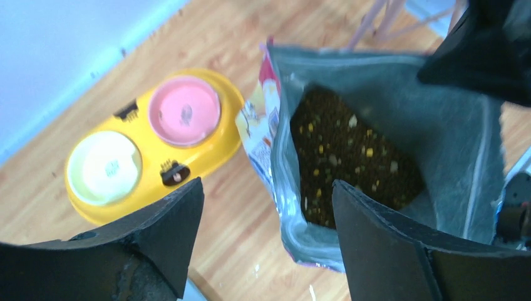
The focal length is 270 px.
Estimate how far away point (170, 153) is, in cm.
47.7
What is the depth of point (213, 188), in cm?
50.7
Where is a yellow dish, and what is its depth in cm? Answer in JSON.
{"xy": [220, 157], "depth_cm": 50.5}
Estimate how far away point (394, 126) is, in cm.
34.4
